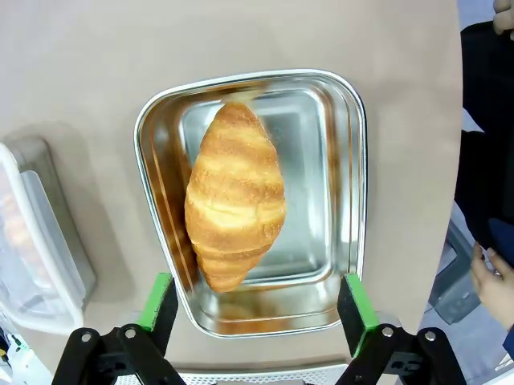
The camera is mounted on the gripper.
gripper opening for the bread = 6.3 cm.
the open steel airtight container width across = 12.7 cm.
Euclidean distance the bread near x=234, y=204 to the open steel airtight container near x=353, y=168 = 7.4 cm.
